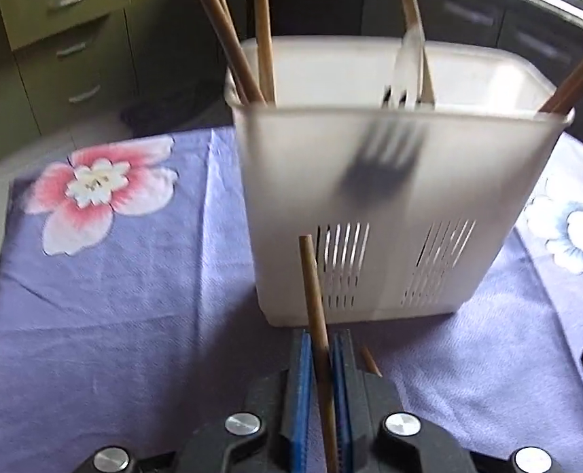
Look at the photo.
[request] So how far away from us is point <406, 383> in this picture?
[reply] Roughly 23.6 centimetres
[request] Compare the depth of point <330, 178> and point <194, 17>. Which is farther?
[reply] Point <194, 17>
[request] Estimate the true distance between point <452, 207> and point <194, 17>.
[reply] Roughly 179.7 centimetres
